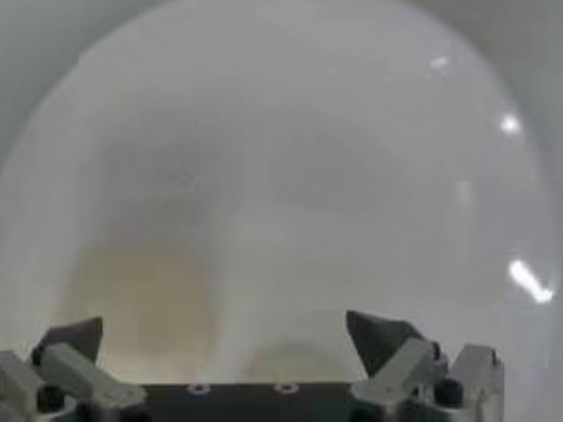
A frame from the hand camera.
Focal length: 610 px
Is it pixel column 474, row 389 or pixel column 281, row 377 that's farther from the camera?
Answer: pixel column 281, row 377
If I'm looking through this camera, how far away is the plate at column 270, row 169?
Answer: 12.3 in
Please report the distance between the lens and pixel column 320, row 371.
Answer: 13.3 in
Pixel column 496, row 103 is how far from the camera?
Answer: 13.6 in
i need the depth for pixel column 532, row 48
Answer: 14.3 in
Please verify whether the lens is less than 6 in from pixel column 250, row 158.
Answer: no
Report the depth value at pixel column 88, row 111.
Answer: 10.9 in
